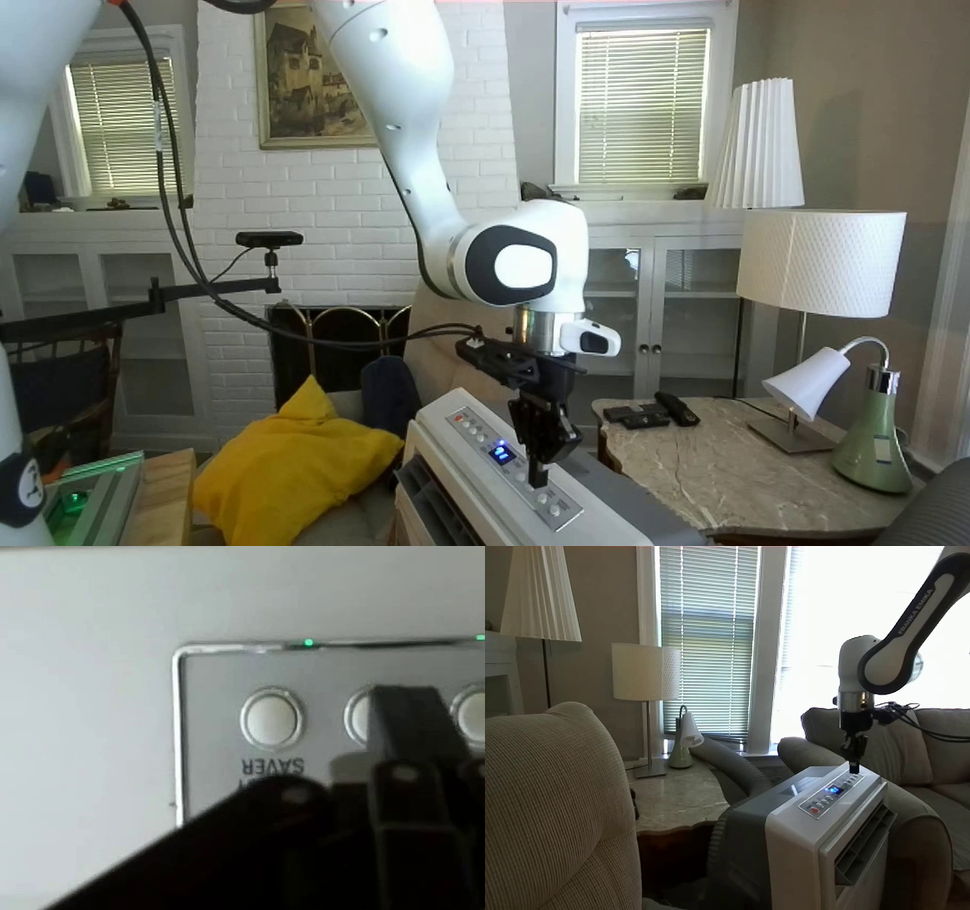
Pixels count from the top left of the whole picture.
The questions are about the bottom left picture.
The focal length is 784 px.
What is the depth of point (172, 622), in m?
0.198
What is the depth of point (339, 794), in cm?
13.0
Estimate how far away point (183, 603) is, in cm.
19.7
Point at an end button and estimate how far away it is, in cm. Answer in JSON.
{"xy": [271, 720], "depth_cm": 19.6}
